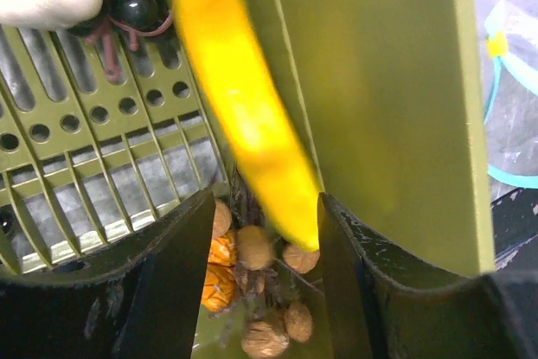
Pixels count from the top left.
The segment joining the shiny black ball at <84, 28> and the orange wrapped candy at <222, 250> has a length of 0.140 meters.
